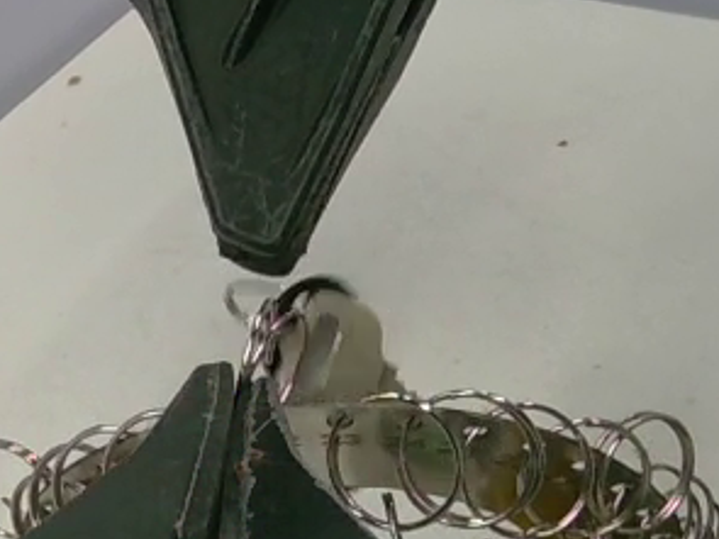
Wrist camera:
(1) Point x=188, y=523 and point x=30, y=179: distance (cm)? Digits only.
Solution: 72.3
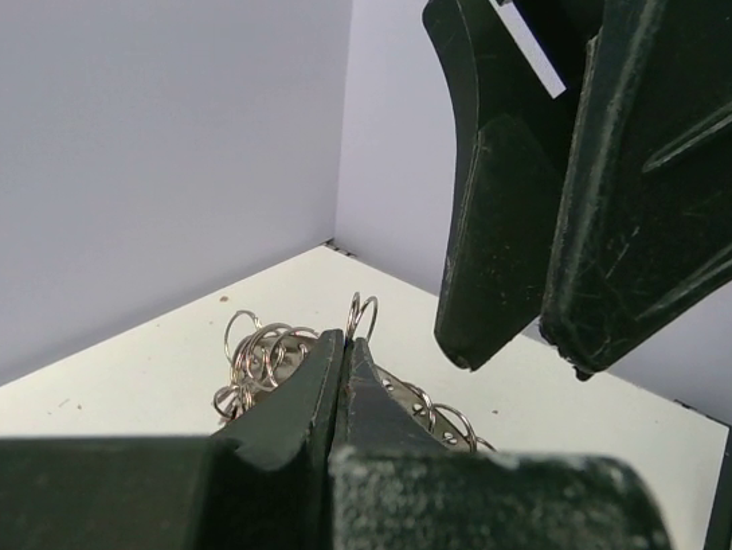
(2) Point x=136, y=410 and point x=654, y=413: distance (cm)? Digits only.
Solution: 64.3
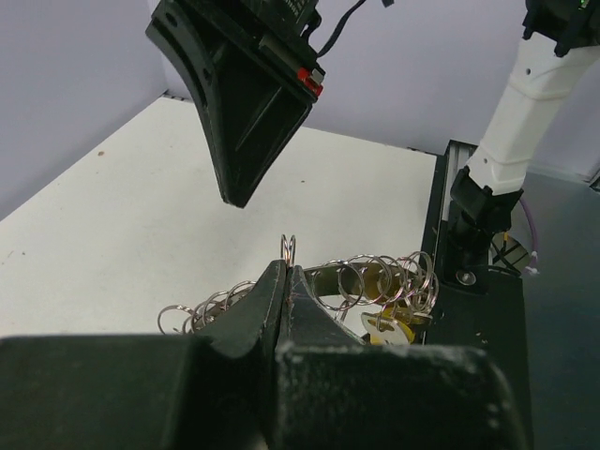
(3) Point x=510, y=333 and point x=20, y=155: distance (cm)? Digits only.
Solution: 85.3
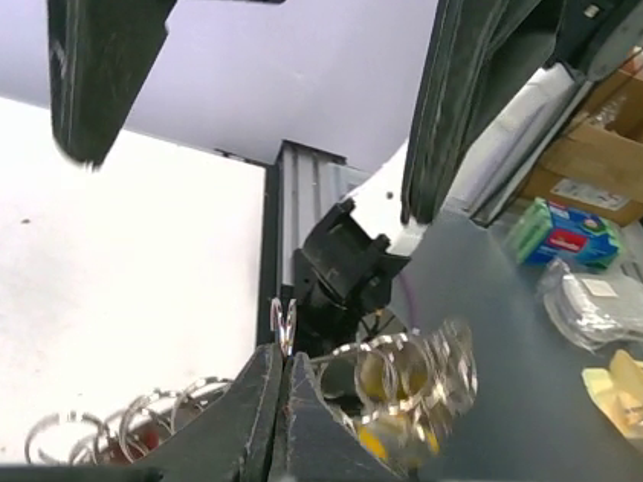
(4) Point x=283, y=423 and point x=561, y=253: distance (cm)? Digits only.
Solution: 78.9
